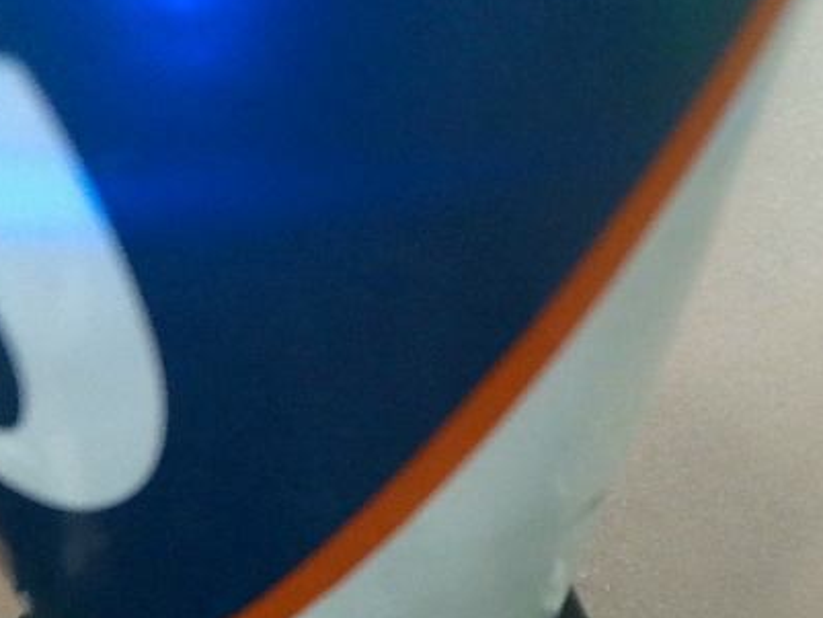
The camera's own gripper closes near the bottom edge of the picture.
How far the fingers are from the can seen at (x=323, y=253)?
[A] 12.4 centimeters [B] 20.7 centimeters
A
